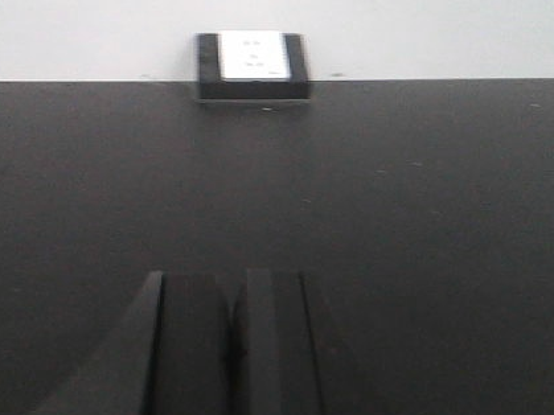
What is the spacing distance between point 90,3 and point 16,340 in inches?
21.37

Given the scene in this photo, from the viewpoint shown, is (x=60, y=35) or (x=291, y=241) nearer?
(x=291, y=241)

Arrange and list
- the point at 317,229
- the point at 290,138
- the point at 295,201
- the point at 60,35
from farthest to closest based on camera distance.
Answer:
the point at 60,35
the point at 290,138
the point at 295,201
the point at 317,229

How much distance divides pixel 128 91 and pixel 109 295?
44.6cm

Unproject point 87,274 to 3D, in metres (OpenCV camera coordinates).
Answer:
(-0.130, 0.046, 0.447)

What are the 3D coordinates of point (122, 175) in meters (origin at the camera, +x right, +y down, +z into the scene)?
(-0.142, -0.030, 0.593)

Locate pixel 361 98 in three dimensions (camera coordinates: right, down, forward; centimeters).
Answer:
(10.8, -13.9, 83.3)

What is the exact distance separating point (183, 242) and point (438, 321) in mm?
188

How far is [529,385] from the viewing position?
0.380 m

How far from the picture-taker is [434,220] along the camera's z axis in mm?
550

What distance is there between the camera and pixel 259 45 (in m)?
0.829

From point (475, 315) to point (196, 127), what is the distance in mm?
386

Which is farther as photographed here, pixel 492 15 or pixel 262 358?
pixel 492 15

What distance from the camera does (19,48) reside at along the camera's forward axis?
0.809 m

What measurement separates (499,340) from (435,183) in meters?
0.226

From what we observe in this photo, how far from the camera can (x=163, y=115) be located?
0.741 m

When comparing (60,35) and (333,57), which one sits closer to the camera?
(60,35)

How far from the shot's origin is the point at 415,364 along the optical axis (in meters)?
0.390

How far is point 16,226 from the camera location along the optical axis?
19.64 inches

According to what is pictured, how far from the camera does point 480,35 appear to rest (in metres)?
0.904

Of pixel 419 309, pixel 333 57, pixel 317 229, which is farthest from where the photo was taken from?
pixel 333 57

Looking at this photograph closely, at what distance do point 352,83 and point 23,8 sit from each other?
44.2 cm

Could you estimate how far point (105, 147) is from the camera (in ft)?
2.133
